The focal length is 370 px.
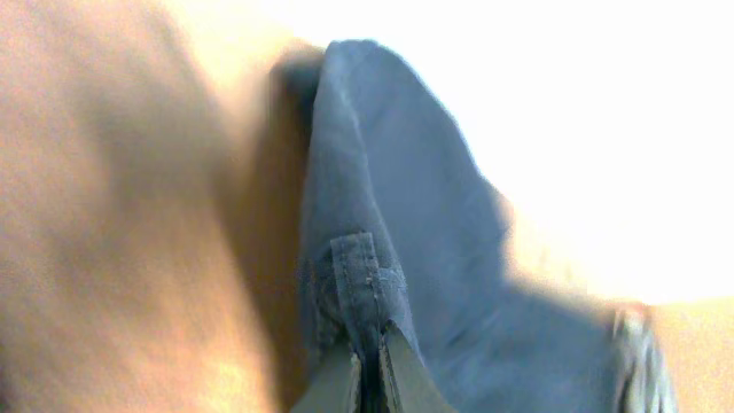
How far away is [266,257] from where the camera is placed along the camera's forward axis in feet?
0.848

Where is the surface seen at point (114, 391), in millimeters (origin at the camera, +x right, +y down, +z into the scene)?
(-124, 89, 179)

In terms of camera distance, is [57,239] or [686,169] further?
[686,169]

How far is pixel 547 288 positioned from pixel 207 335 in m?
0.478

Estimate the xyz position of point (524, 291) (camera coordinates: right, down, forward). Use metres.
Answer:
(0.208, 0.114, 0.498)

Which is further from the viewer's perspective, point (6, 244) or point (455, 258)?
point (455, 258)

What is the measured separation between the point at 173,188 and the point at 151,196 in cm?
1.4

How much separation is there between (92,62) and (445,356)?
36.5 centimetres

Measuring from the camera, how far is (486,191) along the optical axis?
1.661 feet

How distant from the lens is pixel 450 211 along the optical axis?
43.9 cm

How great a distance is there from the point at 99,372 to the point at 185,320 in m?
0.044

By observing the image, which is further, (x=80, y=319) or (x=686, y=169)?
(x=686, y=169)

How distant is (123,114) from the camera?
221mm

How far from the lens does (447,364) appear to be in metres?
0.365

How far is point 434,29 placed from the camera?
342 mm

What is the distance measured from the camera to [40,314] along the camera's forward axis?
169 mm

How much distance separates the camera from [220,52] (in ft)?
0.938

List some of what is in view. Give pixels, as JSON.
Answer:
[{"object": "navy cloth", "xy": [390, 230]}]
